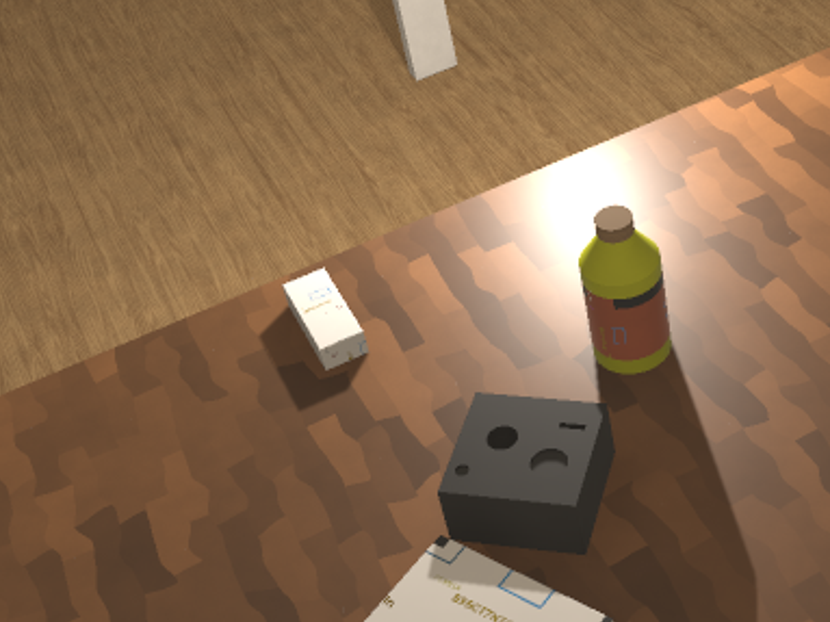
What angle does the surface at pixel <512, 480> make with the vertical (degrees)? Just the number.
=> 90
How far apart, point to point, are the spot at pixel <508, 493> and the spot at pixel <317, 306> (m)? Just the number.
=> 0.31
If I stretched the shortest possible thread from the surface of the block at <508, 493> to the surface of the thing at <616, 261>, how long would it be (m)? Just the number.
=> 0.08
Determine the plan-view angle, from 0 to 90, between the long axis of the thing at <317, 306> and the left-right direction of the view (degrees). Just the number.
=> 67
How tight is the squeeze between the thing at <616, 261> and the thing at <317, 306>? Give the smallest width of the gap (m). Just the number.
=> 0.19
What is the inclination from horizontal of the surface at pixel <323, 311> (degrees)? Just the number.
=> 0
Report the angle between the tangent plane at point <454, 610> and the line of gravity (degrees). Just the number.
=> 90
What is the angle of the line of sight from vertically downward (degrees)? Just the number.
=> 49
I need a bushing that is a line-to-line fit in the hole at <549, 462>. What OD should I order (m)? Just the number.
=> 0.03
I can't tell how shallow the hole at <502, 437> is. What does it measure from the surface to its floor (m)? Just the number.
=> 0.02
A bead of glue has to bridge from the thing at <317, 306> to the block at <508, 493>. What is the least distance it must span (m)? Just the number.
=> 0.15
